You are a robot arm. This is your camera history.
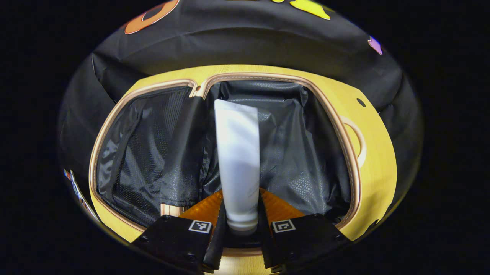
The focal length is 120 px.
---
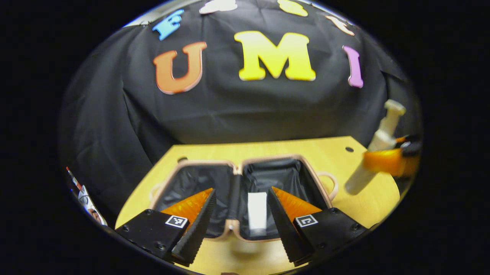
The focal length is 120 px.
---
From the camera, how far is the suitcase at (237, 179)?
In camera coordinates, the suitcase at (237, 179) has a depth of 32.4 cm.

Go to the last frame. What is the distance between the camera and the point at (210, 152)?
The point at (210, 152) is at a depth of 56.4 cm.

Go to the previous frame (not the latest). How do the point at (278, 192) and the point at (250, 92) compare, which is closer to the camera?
Comparing the point at (278, 192) with the point at (250, 92), the nearer to the camera is the point at (278, 192).

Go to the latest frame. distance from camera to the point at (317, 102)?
The distance from the camera to the point at (317, 102) comes out to 47.6 cm.

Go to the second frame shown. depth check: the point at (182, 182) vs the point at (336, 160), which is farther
For the point at (182, 182) versus the point at (336, 160), the deeper object is the point at (336, 160).

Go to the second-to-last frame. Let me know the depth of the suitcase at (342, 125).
The suitcase at (342, 125) appears at a camera distance of 13.2 cm.

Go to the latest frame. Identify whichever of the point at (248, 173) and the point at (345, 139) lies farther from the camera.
When the point at (248, 173) and the point at (345, 139) are compared by camera distance, the farther is the point at (345, 139).

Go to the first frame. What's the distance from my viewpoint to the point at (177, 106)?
The camera is separated from the point at (177, 106) by 18.8 cm.

